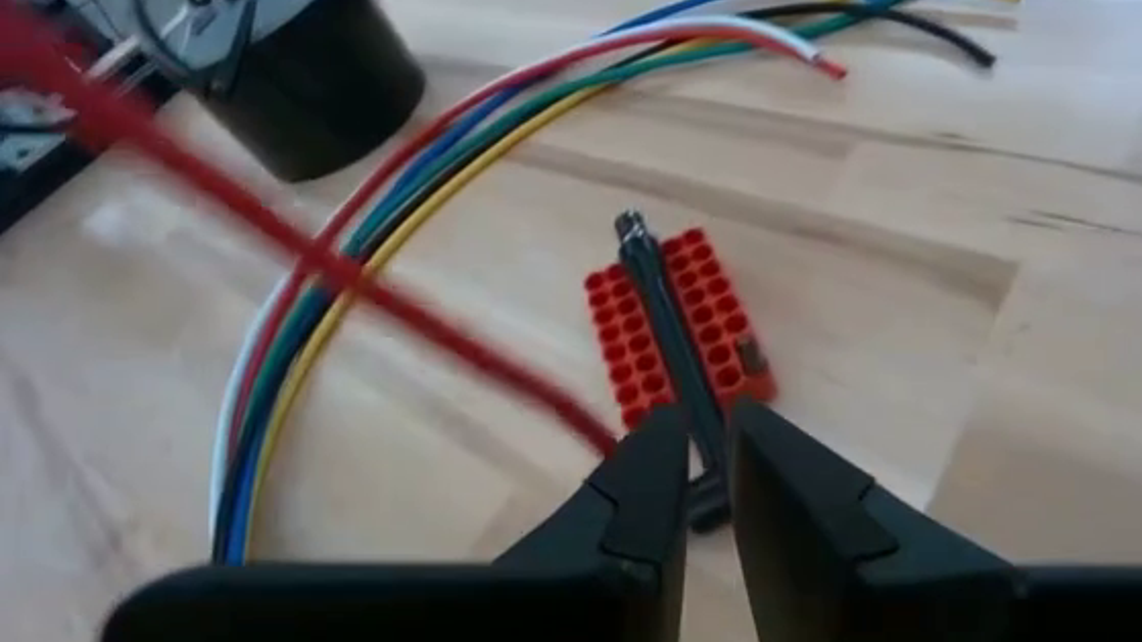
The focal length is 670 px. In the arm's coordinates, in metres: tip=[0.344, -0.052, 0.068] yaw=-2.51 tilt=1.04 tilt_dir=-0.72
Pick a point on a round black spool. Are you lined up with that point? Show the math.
Round black spool: at (315, 95)
Going straight down, the gripper lands at: (803, 556)
Error right in the picture ~ -0.198 m
Error up in the picture ~ 0.224 m
Picture right, in the arm's axes = (cos(yaw), sin(yaw)) = (cos(-2.51), sin(-2.51)) = (-0.807, -0.590)
Picture up, in the arm's axes = (-sin(yaw), cos(yaw)) = (0.590, -0.807)
Move = error right * picture right + error up * picture up = -0.198 * (-0.807, -0.590) + 0.224 * (0.590, -0.807) = (0.292, -0.064) m
Target = tip + move = (0.344, -0.052) + (0.292, -0.064) = (0.636, -0.116) m
Distance to move = sqrt(0.292**2 + (-0.064)**2) = 0.299 m
Lined up (within 0.02 m)? 0.299 >= 0.02, so no
